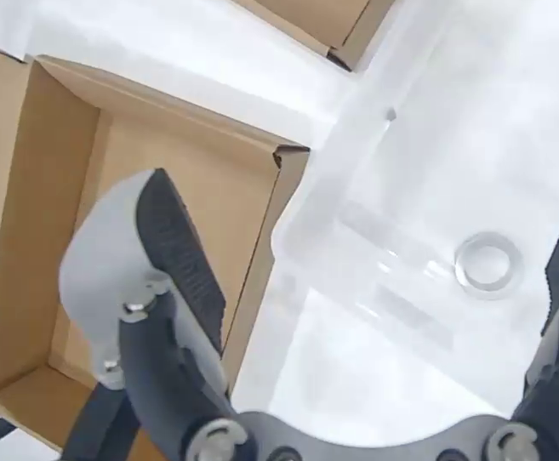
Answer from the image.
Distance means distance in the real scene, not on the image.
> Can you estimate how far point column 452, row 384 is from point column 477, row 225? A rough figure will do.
14 cm
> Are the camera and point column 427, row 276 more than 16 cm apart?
yes
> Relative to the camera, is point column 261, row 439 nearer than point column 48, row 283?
yes
